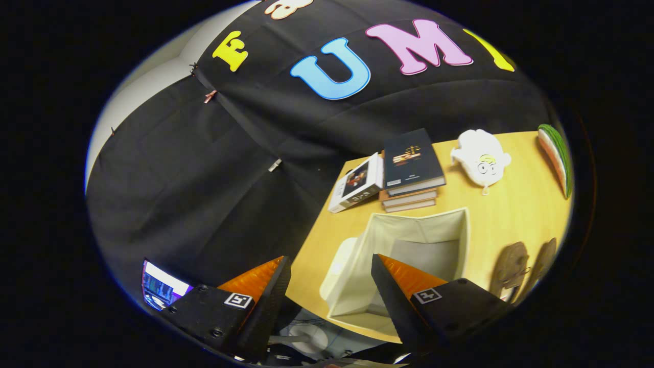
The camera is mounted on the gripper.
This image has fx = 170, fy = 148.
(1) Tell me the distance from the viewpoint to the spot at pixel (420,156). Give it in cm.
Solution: 42.2cm
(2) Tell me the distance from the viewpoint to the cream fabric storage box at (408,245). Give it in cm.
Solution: 37.1cm
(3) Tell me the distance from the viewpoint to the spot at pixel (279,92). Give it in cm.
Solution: 67.3cm
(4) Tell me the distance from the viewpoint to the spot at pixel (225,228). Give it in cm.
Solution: 76.5cm
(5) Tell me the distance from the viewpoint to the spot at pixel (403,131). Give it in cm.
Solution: 67.0cm
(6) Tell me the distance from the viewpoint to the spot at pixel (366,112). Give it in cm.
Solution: 66.3cm
